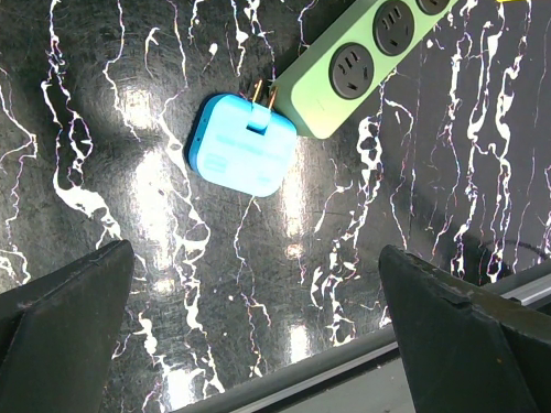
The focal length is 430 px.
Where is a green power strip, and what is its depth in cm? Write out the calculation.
Pixel: (309, 100)
Endpoints: (354, 4), (404, 54)
Span in pixels = √((404 - 354)² + (54 - 4)²) = 71 px
Real span ≈ 4.9 cm
Distance from the camera = focal length · real span / span in pixels = 430 · 4.9 / 71 = 29.7 cm
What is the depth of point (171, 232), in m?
0.286
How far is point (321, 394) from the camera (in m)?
0.392
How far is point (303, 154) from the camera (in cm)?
31.9
